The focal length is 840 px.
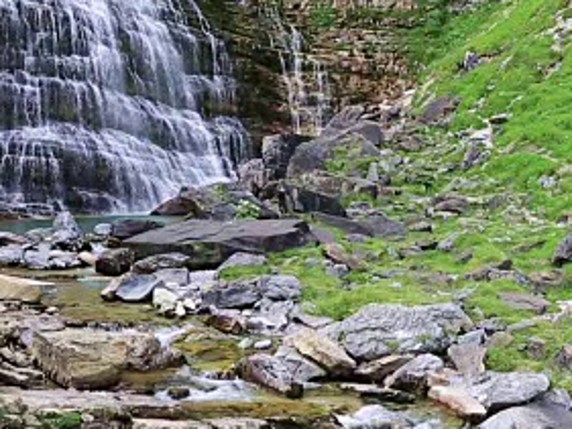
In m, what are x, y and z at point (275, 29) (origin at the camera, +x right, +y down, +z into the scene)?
(-0.43, -7.90, 35.57)

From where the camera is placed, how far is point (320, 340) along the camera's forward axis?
1076 cm

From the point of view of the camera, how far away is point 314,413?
29.1ft

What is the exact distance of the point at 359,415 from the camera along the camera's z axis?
906 cm

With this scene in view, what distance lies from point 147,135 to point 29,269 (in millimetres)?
11062

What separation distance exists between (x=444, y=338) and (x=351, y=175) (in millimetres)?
10728

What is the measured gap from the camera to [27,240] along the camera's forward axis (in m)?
18.2

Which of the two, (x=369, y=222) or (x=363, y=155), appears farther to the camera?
(x=363, y=155)

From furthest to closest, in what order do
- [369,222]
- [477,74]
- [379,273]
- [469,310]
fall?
[477,74], [369,222], [379,273], [469,310]

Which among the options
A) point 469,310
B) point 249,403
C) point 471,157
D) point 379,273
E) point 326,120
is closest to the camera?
point 249,403

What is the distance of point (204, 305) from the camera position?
13.5 metres

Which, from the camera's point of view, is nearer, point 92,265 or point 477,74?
point 92,265

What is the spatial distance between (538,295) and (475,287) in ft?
3.16

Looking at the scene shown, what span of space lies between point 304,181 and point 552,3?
12.3 m

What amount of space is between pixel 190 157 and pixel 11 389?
757 inches

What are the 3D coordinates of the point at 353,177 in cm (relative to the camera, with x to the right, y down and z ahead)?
(170, -93, 2121)

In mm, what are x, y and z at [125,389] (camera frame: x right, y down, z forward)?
(-1736, 1888, 9315)

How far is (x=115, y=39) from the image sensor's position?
27692 mm

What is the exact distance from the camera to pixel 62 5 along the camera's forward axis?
27.1m

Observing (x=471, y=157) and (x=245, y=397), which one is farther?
(x=471, y=157)

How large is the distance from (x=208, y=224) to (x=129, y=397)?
30.6 feet

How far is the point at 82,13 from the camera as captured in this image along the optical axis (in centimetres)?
2729

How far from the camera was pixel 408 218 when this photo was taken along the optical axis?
18241mm
